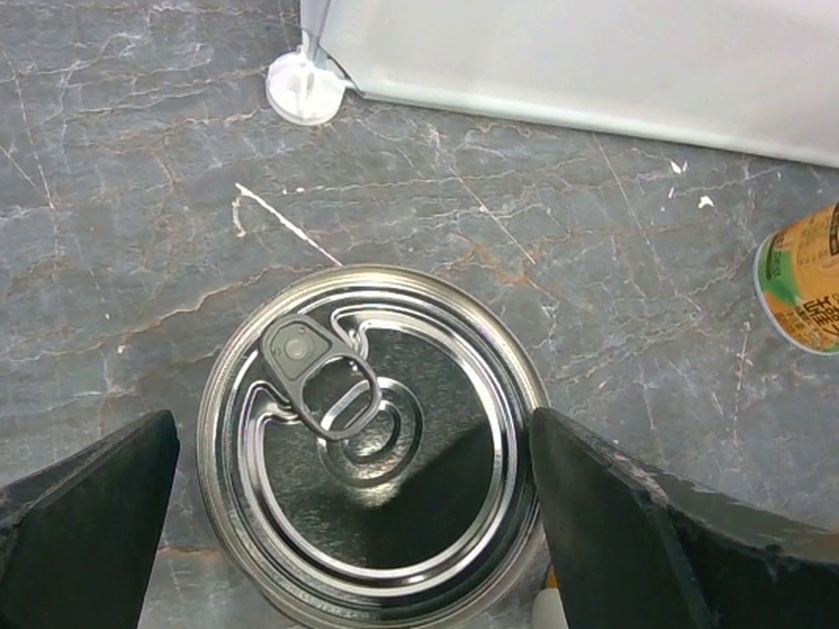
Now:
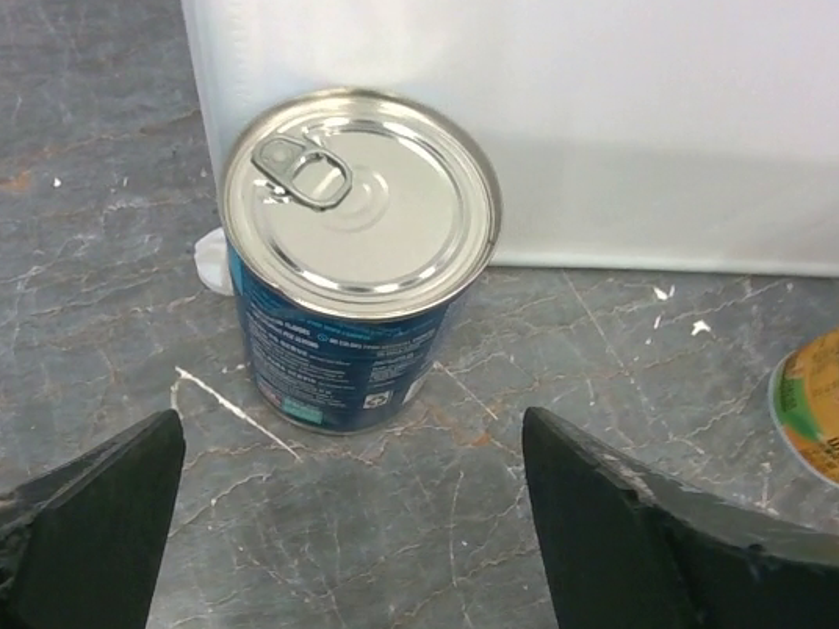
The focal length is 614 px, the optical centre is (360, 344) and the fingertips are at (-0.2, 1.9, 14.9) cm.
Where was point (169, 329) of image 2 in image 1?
[227, 144]
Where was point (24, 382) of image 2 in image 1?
[77, 182]
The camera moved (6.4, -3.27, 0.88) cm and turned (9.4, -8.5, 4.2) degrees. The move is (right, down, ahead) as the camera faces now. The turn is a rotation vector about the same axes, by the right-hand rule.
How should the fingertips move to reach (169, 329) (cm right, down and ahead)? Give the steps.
Same point in image 1: (227, 144)
Lens distortion: small
With the camera's turn undone = (227, 144) rotated by (-9.4, 8.5, -4.2) degrees = (313, 260)
Disparity in x = 313 - 169 = 144 px
Pixels from centre = 313 - 360 = -47 px
Depth = (focal length * move right - pixels from centre * move ahead) / disparity = (614 * 6.4 - (-47) * 0.88) / 144 = (3929.6 - (-41.36)) / 144 = 3970.96 / 144 = 27.6 cm
Right of the camera = (x - centre x) * depth / focal length = (169 - 360) * 27.6 / 614 = -8.6 cm
Down from the camera = (y - centre y) * depth / focal length = (329 - 344) * 27.6 / 614 = -0.7 cm
Offset = (right, down, depth) - fingertips = (-8.6, -0.7, 27.6) - (-0.2, 1.9, 14.9) = (-8.4, -2.6, 12.7) cm
If I closed now, would that point be between the fingertips? no
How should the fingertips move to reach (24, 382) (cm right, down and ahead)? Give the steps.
Same point in image 1: (77, 182)
Lens distortion: small
With the camera's turn undone = (77, 182) rotated by (-9.4, 8.5, -4.2) degrees = (180, 308)
Disparity in x = 180 - 24 = 156 px
Pixels from centre = 180 - 360 = -180 px
Depth = (focal length * move right - pixels from centre * move ahead) / disparity = (614 * 6.4 - (-180) * 0.88) / 156 = (3929.6 - (-158.4)) / 156 = 4088 / 156 = 26.2 cm
Right of the camera: about -14.5 cm
Down from the camera: about 1.6 cm
Offset = (right, down, depth) - fingertips = (-14.5, 1.6, 26.2) - (-0.2, 1.9, 14.9) = (-14.3, -0.3, 11.3) cm
If I closed now, would that point be between the fingertips? no
